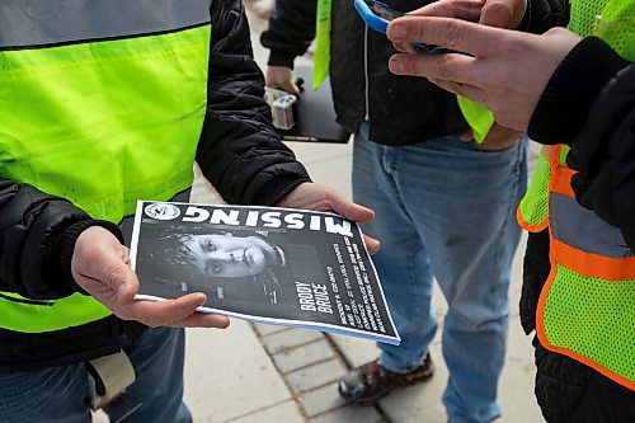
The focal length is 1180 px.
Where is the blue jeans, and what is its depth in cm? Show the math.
Location: (447, 248)
Edges: (427, 141), (470, 421)
Size in the image = √((470 - 427)² + (421 - 141)²) = 283 px
Actual size ≈ 68.7 cm
Distance = focal length · actual size / size in the image = 1180 · 68.7 / 283 = 286.5 cm
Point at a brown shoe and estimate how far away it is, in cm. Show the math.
Location: (379, 381)
Edges: (338, 389), (433, 369)
Size in the image = √((433 - 338)² + (389 - 369)²) = 97 px
Actual size ≈ 26.6 cm
Distance = focal length · actual size / size in the image = 1180 · 26.6 / 97 = 323.6 cm
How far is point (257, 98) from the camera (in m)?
2.460
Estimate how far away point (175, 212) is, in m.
2.141
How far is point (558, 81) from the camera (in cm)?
179.5
